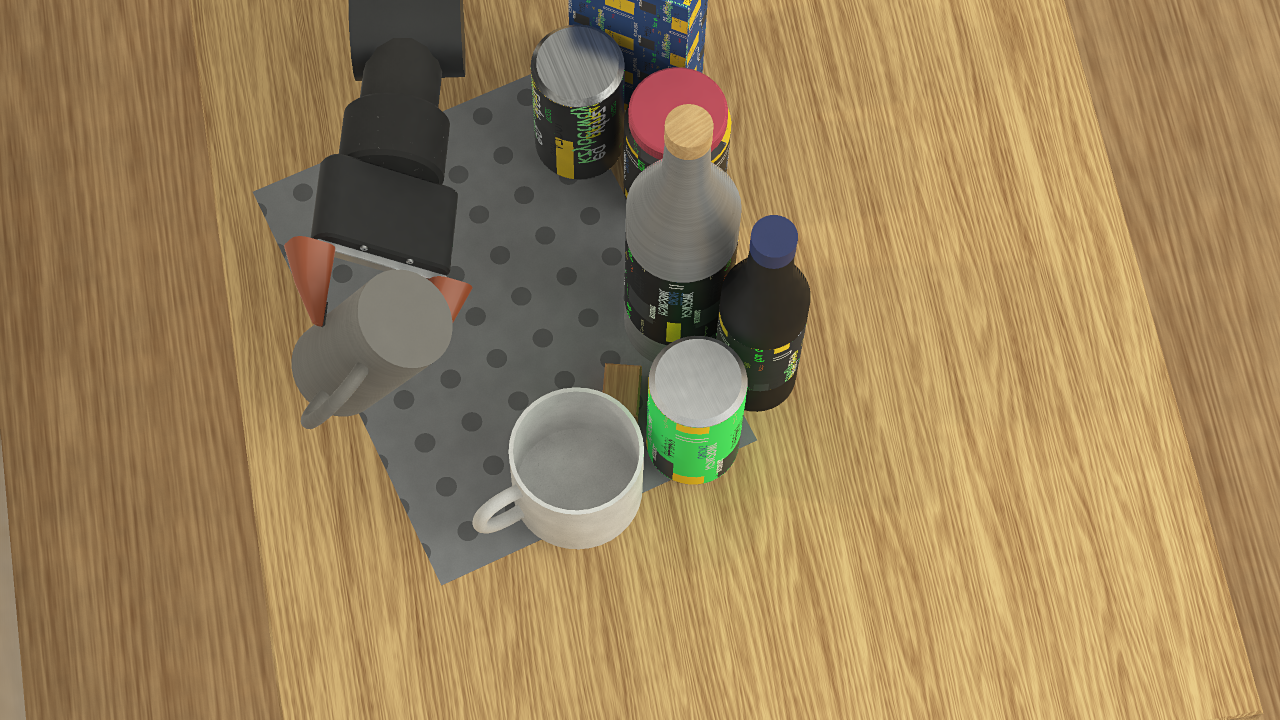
Input: Distance from the can at 578,101 to the mug at 571,470 in cm? A rough figure will do.
Output: 26 cm.
Input: So how far is the spot at pixel 344,245 from the bottle at 766,312 in cm? A rough figure will do.
Output: 29 cm.
Input: What's the camera's distance to the bottle at 766,312 in cm? A rough figure will do.
Output: 164 cm.
Input: Straight-line distance, the spot at pixel 729,31 to the spot at pixel 1105,347 in cm? A rough figure will do.
Output: 37 cm.
